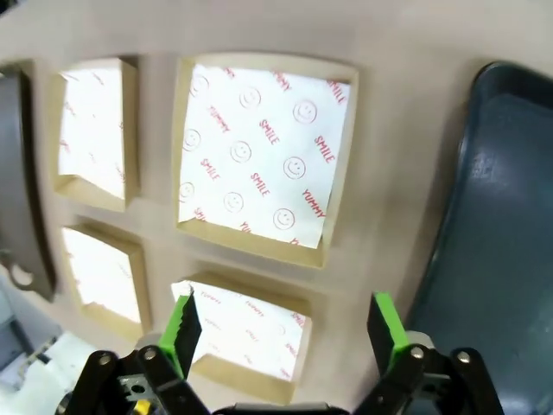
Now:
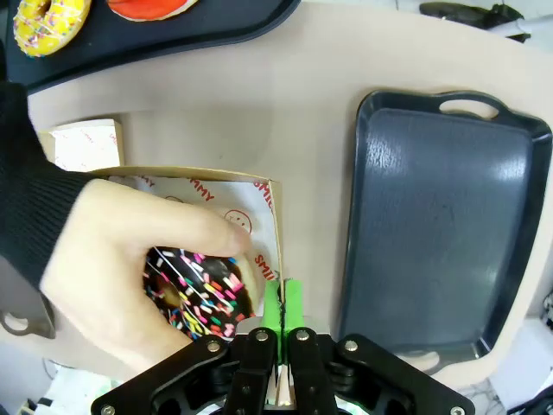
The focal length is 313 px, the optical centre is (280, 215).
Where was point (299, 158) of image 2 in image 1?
[372, 145]
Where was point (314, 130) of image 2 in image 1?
[402, 107]
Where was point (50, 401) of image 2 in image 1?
[48, 359]
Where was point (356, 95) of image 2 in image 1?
[470, 65]
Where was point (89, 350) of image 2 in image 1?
[88, 324]
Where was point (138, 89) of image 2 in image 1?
[162, 24]
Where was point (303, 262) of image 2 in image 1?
[350, 295]
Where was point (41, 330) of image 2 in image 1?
[40, 290]
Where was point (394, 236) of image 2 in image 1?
[483, 286]
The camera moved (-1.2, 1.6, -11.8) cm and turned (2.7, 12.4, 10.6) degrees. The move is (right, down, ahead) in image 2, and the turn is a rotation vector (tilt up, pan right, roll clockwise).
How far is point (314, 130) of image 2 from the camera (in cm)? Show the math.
Same point in image 1: (402, 107)
Lens distortion: too large to triangulate
Depth by eye ≈ 32.9 cm
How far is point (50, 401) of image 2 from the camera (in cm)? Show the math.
Same point in image 1: (48, 359)
Lens distortion: too large to triangulate
Depth by eye ≈ 52.2 cm
